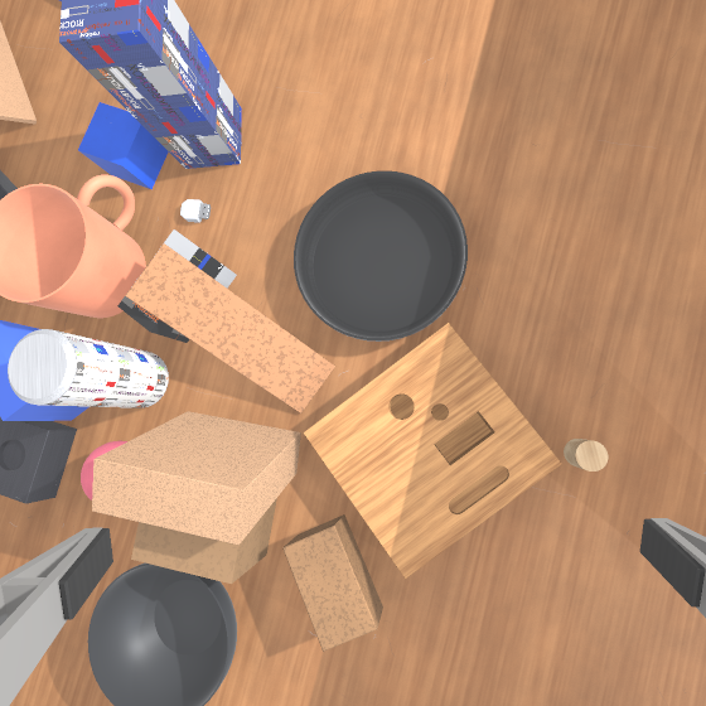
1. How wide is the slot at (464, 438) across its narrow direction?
0.8 inches
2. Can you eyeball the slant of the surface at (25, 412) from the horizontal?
89 degrees
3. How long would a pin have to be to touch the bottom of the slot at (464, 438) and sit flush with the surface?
1.0 inches
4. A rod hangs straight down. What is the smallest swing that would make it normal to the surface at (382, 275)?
0 degrees
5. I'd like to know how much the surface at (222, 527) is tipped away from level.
16 degrees
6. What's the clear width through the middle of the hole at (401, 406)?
0.8 inches
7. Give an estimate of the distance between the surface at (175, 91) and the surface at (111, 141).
4.6 inches
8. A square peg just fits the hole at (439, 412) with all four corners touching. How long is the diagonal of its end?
0.5 inches
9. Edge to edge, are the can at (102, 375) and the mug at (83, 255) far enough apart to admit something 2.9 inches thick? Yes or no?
No
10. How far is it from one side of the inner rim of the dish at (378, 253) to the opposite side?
5.7 inches
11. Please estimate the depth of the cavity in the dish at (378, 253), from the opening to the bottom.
1.0 inches
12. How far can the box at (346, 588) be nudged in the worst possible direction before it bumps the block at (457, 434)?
0.7 inches
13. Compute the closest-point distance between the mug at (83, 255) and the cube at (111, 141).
0.6 inches
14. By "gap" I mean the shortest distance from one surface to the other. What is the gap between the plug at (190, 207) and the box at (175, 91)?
1.4 inches
